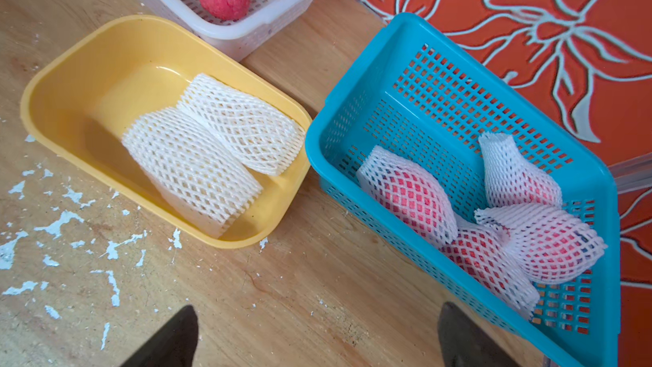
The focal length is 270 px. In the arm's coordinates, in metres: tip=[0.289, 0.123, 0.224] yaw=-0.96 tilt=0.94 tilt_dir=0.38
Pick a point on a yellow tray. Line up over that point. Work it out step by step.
Yellow tray: pixel (67, 66)
Spot straight below the gripper: (260, 308)
Offset right in the image: about -0.203 m
Offset up in the image: about 0.188 m
Image right, in the arm's axes = (cos(yaw), sin(yaw)) = (cos(-0.96), sin(-0.96)) = (0.574, -0.819)
Image up, in the arm's axes = (-sin(yaw), cos(yaw)) = (0.819, 0.574)
Move = offset right * image right + offset up * image up = -0.203 * (0.574, -0.819) + 0.188 * (0.819, 0.574) = (0.037, 0.274) m
New position = tip + move = (0.289, 0.123) + (0.037, 0.274) = (0.326, 0.397) m
Distance to move = sqrt(0.037^2 + 0.274^2) = 0.276 m
Lined up before the move (within 0.02 m)? 0.276 >= 0.02, so no
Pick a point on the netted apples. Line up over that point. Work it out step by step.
Netted apples: pixel (406, 197)
Spot straight below the gripper: (260, 308)
Offset right in the image: about 0.133 m
Offset up in the image: about 0.098 m
Image right, in the arm's axes = (cos(yaw), sin(yaw)) = (cos(-0.96), sin(-0.96)) = (0.574, -0.819)
Image up, in the arm's axes = (-sin(yaw), cos(yaw)) = (0.819, 0.574)
Move = offset right * image right + offset up * image up = 0.133 * (0.574, -0.819) + 0.098 * (0.819, 0.574) = (0.157, -0.053) m
New position = tip + move = (0.289, 0.123) + (0.157, -0.053) = (0.446, 0.070) m
Distance to move = sqrt(0.157^2 + (-0.053)^2) = 0.166 m
Lined up before the move (within 0.02 m)? 0.166 >= 0.02, so no
